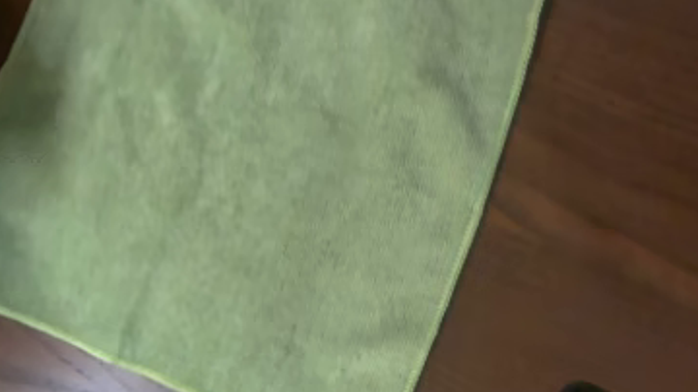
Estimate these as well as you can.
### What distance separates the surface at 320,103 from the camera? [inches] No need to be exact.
14 inches or so.

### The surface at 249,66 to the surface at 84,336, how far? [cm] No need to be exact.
About 18 centimeters.

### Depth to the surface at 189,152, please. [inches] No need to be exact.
Estimated at 14 inches.

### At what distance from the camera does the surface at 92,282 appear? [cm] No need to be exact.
It's about 35 centimeters away.

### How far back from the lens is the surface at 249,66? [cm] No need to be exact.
The depth is 36 centimeters.

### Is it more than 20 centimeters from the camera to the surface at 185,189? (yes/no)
Yes.

